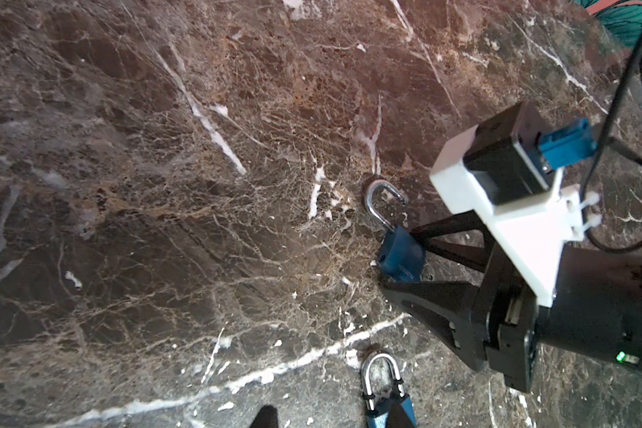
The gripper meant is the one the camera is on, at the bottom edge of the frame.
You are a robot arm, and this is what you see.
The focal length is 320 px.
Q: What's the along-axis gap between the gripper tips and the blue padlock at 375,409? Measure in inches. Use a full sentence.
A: Only counting the approach direction, the blue padlock at 375,409 is forward of the fingertip plane by 3.7 inches.
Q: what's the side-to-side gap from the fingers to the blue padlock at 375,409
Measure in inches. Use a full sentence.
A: The side-to-side move that centers the gripper on the blue padlock at 375,409 is 1.5 inches right.
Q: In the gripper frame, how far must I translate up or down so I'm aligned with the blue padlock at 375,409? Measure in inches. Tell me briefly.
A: Move the gripper 4.8 inches down.
